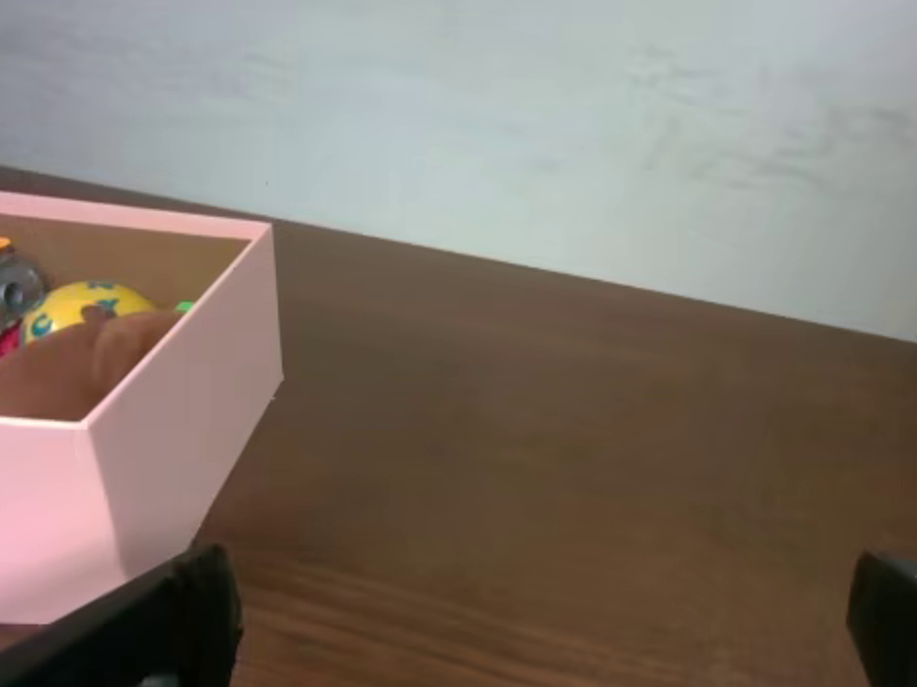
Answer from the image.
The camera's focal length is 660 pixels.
Operator: my fingertips and the yellow ball seen at (86, 292), less than 300 mm apart?
Options: No | Yes
Robot: No
Operator: my fingertips and the brown plush toy seen at (59, 373), less than 100 mm apart?
Options: Yes | No
Robot: No
